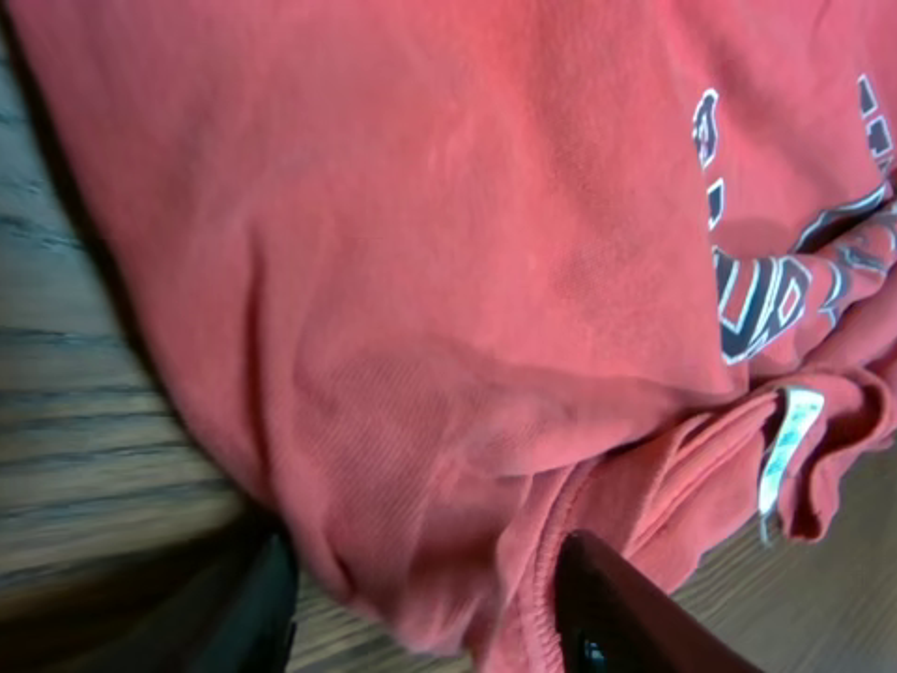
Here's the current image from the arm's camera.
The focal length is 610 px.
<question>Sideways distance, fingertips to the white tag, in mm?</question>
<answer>right: 104 mm</answer>
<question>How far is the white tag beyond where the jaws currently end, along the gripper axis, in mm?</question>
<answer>71 mm</answer>
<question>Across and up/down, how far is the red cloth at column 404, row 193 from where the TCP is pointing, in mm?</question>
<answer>left: 3 mm, then up: 50 mm</answer>
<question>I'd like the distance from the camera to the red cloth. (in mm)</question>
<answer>99 mm</answer>
